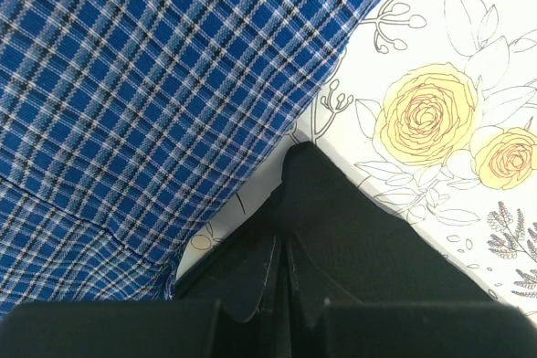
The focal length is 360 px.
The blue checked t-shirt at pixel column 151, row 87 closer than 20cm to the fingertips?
Yes.

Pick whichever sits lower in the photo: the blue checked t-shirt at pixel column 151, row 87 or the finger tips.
The finger tips.

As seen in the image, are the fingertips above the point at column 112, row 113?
No.

